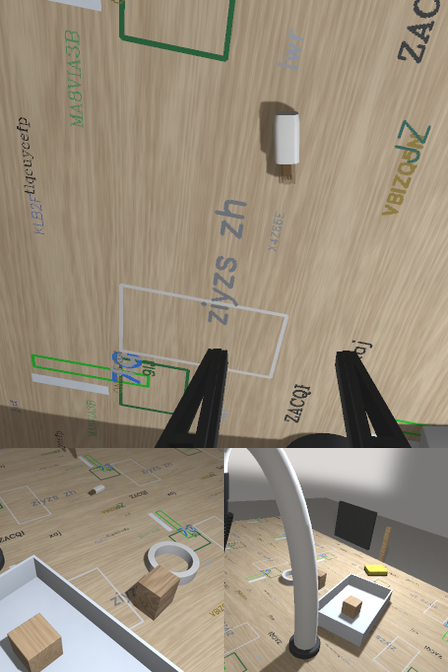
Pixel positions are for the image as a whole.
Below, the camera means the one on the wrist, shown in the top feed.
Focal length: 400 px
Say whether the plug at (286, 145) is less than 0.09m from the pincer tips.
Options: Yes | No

No

